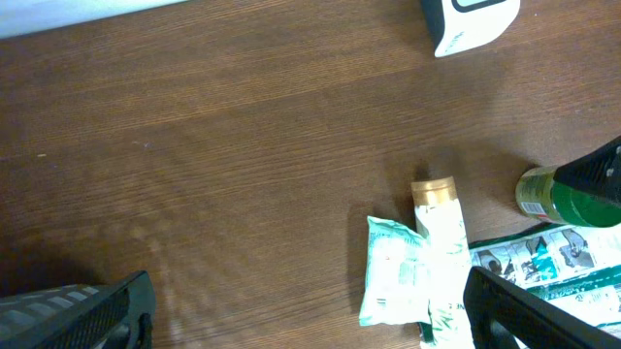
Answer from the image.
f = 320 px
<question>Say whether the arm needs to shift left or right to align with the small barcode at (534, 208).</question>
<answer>Right</answer>
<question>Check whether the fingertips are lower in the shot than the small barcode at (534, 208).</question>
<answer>Yes</answer>
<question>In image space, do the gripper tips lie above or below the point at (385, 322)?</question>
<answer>Above</answer>
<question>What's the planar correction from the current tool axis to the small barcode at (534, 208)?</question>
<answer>0.258 metres right / 0.122 metres down</answer>
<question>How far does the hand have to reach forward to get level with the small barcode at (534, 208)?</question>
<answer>~0.237 metres</answer>
